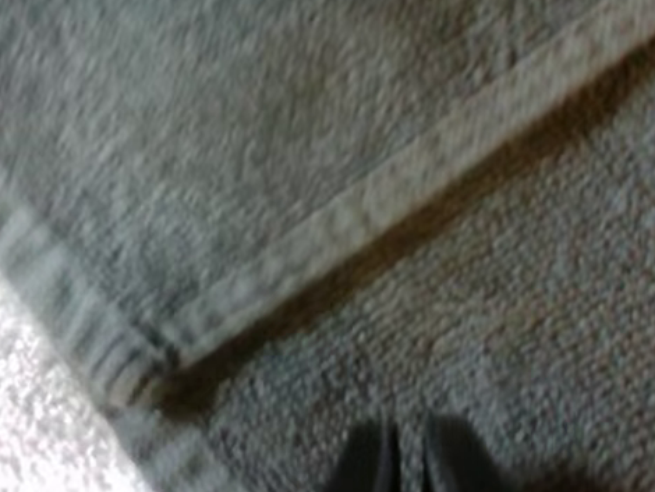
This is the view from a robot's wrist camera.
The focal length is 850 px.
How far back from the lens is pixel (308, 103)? 13.0 centimeters
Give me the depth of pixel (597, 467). 12.0 centimeters
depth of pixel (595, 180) 12.2 centimeters
